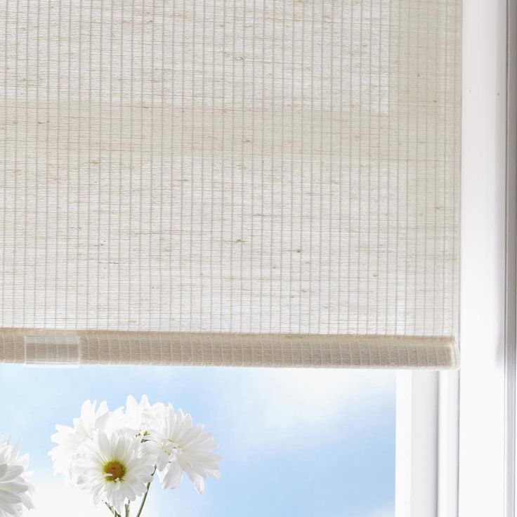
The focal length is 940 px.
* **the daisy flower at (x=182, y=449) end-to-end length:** 0.070 m
